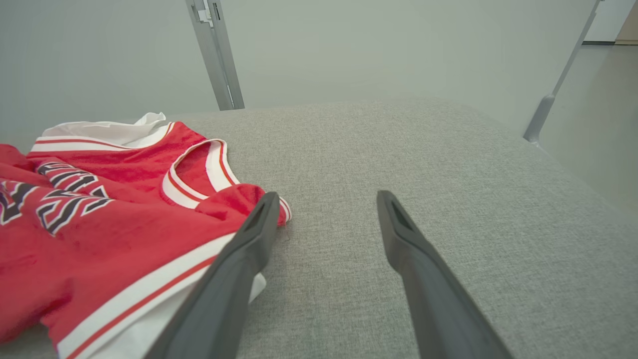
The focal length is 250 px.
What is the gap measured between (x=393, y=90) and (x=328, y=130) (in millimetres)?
484

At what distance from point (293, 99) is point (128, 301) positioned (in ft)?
2.202

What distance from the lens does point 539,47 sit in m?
0.654

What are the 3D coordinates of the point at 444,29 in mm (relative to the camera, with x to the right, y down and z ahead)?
(325, -386, 622)

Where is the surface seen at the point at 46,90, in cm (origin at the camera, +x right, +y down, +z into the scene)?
(-75.2, -24.6, 63.8)

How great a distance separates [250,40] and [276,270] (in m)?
0.625

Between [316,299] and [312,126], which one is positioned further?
[312,126]

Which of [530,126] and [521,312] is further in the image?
[530,126]

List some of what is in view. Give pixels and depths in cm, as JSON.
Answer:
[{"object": "metal post", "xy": [214, 55], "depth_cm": 62.6}]

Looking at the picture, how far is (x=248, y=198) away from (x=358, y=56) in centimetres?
61.6

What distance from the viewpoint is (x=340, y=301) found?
0.520ft

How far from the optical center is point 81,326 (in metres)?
0.114

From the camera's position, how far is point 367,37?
627mm

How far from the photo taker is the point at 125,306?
116 millimetres

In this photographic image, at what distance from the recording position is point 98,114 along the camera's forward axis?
2.274 feet

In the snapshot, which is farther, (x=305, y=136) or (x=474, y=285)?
(x=305, y=136)

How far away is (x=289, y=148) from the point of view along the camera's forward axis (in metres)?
0.293

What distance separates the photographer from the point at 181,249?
0.424 ft
